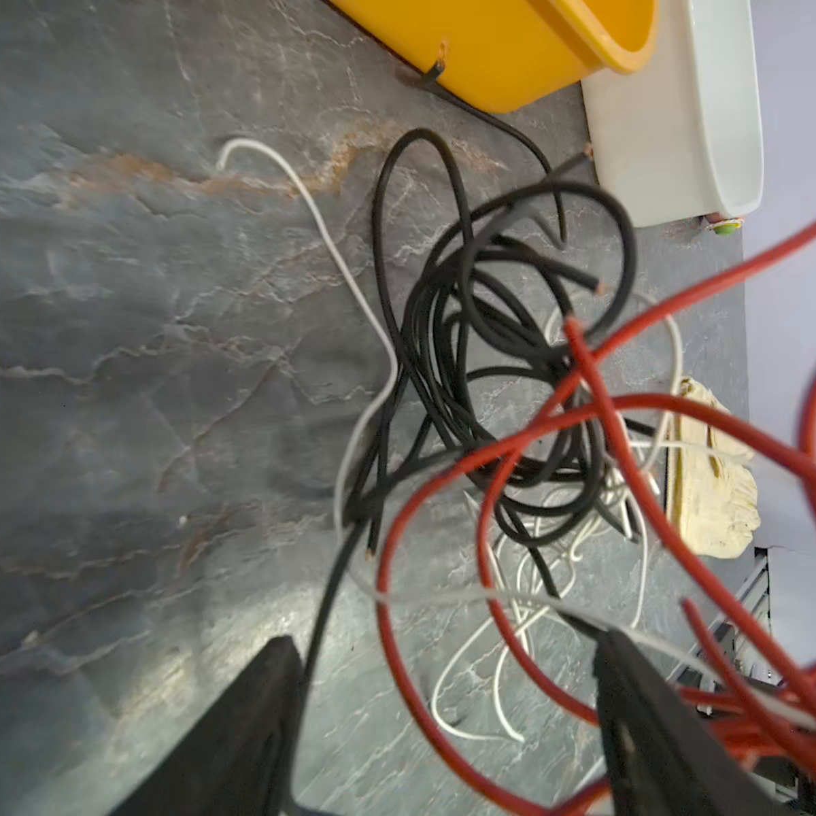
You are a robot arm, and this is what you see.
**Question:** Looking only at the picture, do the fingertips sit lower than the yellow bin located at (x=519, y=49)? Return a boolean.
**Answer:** true

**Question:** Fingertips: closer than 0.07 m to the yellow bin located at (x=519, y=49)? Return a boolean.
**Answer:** false

